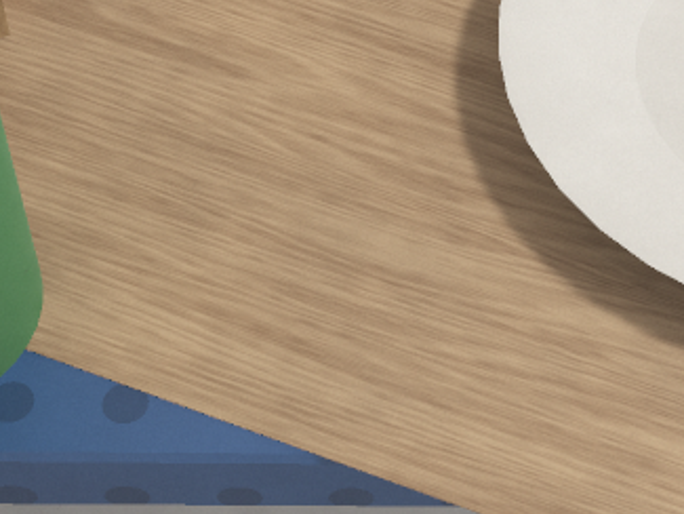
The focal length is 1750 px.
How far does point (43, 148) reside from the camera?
54.1cm

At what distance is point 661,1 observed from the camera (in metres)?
0.569

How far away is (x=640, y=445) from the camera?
0.483 metres

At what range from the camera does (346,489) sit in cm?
49.6

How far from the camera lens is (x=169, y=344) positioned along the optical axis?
502 mm

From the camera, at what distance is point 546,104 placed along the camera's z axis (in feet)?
1.740
